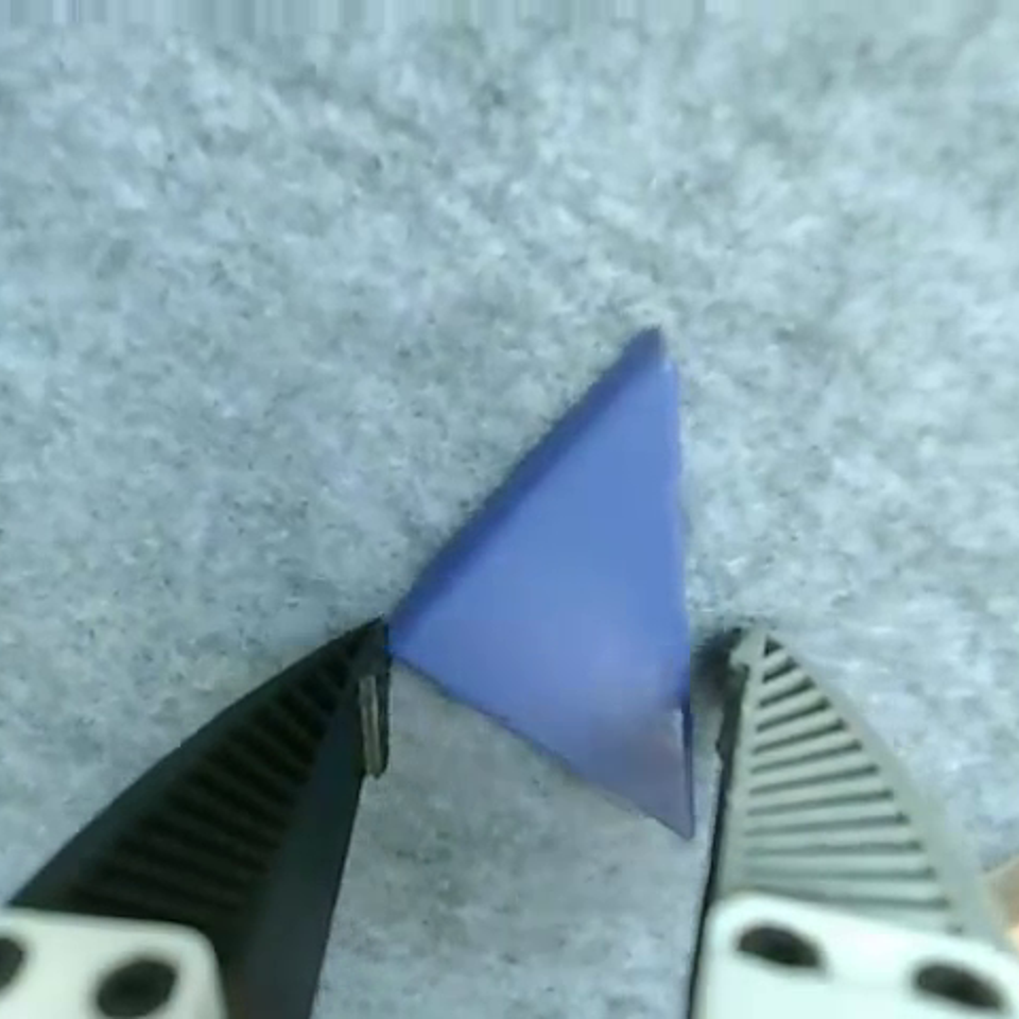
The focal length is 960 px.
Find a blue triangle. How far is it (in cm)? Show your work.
Location: (548, 616)
Endpoints: (411, 590), (683, 583)
Size in the image = sqrt((683 - 411)^2 + (590 - 583)^2) = 272 px
Actual size: about 3.0 cm
Depth = focal length * actual size / size in the image = 960 * 3.0 / 272 = 10.6 cm
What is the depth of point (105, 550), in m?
0.12
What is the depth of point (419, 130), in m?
0.09
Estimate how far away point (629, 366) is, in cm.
9.6
